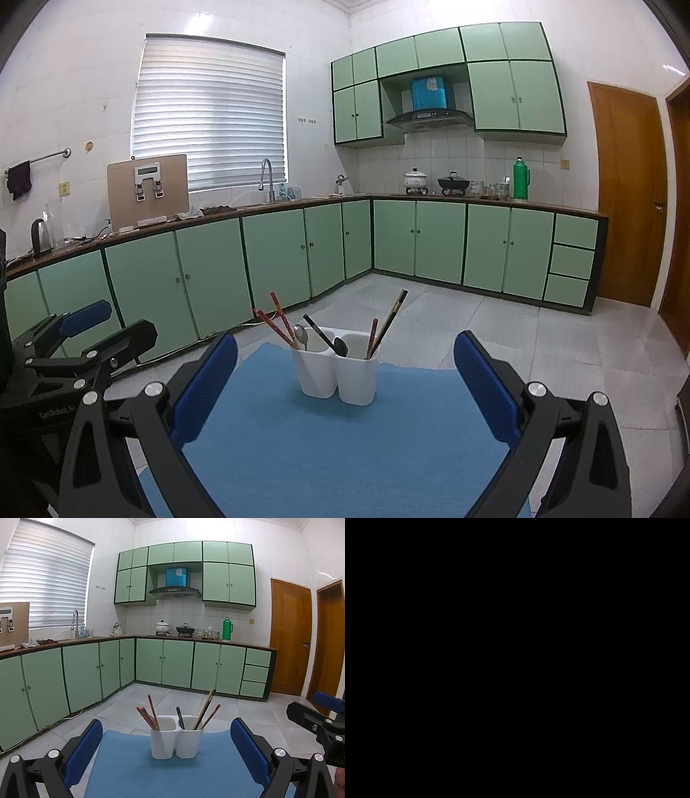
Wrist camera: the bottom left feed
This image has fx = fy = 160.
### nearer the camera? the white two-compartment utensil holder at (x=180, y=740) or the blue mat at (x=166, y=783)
blue mat

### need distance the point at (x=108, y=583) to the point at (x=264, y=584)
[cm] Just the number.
266.3

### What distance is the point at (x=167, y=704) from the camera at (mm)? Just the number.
1898

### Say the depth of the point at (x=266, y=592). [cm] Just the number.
222.1

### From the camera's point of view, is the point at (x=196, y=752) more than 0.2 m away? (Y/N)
Y

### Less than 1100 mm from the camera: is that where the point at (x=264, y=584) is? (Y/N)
N

